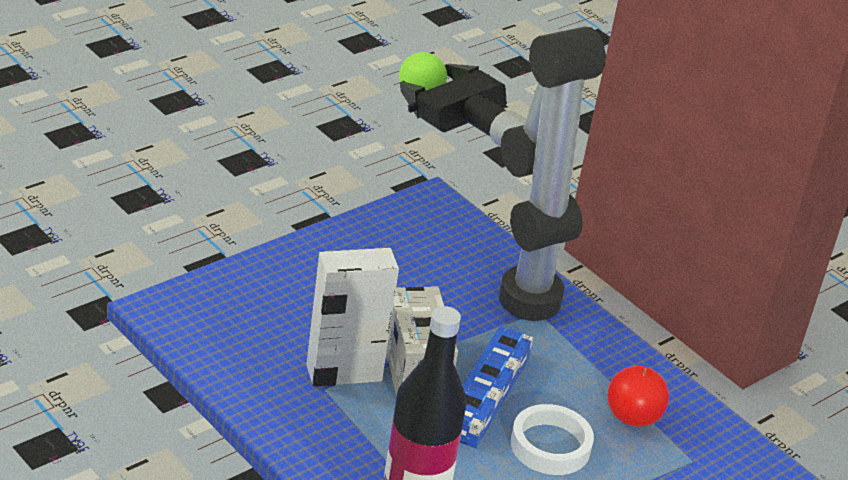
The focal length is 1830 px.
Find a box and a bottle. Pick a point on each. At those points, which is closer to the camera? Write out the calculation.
Box: at (492, 381), depth ≈ 223.5 cm
Bottle: at (429, 409), depth ≈ 194.2 cm
Depths: 194.2 < 223.5
Closer: bottle
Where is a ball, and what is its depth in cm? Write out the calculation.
Pixel: (423, 70)
Opposite edges: (403, 63), (446, 78)
Apparent size = sqrt((446 - 403)^2 + (78 - 63)^2) = 46 px
True size ≈ 6.3 cm
Depth = focal length * true size / apparent size = 1830 * 6.3 / 46 = 250.6 cm
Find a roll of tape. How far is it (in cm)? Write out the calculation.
Pixel: (550, 459)
Opposite edges: (512, 431), (591, 447)
Apparent size = sqrt((591 - 512)^2 + (447 - 431)^2) = 81 px
True size ≈ 9.6 cm
Depth = focal length * true size / apparent size = 1830 * 9.6 / 81 = 216.9 cm
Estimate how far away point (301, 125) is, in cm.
422.1
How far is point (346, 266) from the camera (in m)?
2.15
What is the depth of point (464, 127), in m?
4.30
